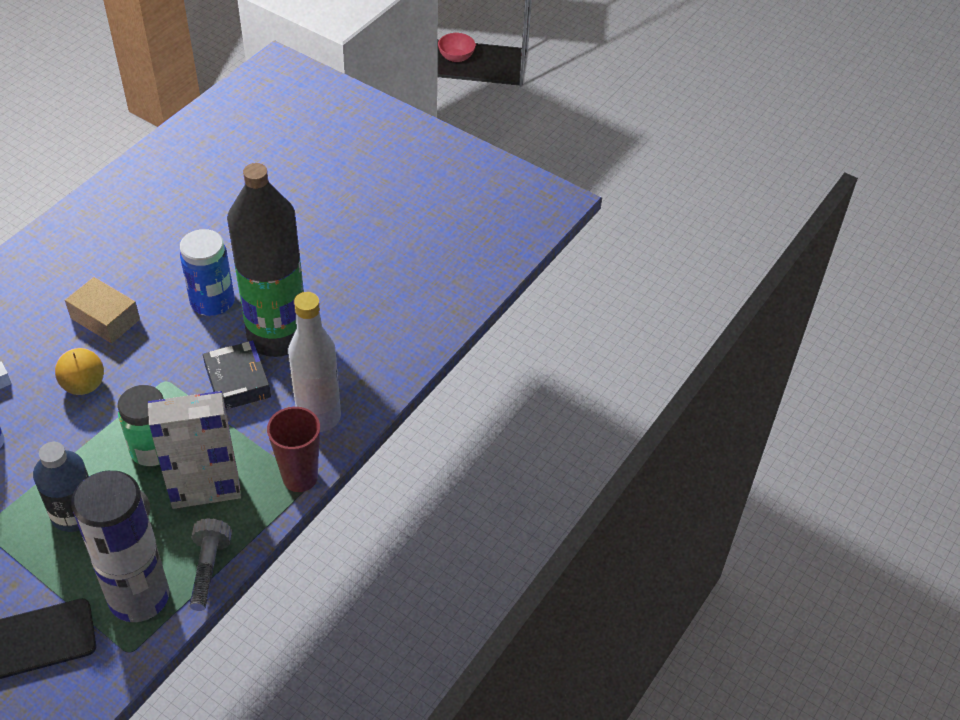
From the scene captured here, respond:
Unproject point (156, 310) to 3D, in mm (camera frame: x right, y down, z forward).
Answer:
(-469, -72, 1872)

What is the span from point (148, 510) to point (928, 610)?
1.625 metres

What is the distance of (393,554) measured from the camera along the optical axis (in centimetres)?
258.6

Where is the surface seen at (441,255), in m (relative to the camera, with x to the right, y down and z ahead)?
(-0.059, -0.159, 1.960)

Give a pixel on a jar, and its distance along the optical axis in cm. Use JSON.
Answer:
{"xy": [206, 272], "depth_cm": 179.2}

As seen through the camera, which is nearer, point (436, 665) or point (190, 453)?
point (190, 453)

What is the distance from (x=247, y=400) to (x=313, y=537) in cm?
89.6

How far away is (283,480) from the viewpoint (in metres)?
1.672

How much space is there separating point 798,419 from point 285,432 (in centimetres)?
151.8

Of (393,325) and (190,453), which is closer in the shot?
(190,453)

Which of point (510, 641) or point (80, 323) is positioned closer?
point (510, 641)

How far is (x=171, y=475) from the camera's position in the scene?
5.249 ft

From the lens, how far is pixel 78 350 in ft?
5.730

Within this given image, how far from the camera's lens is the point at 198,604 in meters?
1.535

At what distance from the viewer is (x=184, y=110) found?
2.156 metres

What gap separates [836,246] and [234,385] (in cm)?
190.1

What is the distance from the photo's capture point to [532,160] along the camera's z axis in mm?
3349

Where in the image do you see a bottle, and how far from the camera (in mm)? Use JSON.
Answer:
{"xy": [59, 483], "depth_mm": 1557}

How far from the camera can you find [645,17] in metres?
3.760
